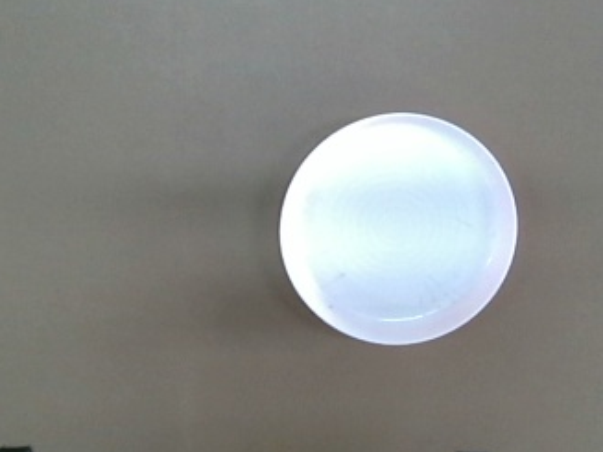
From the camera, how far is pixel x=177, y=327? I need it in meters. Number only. 0.594
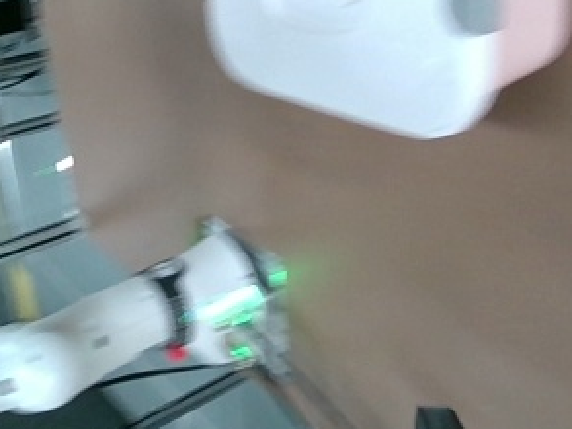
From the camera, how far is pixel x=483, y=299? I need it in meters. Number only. 0.789
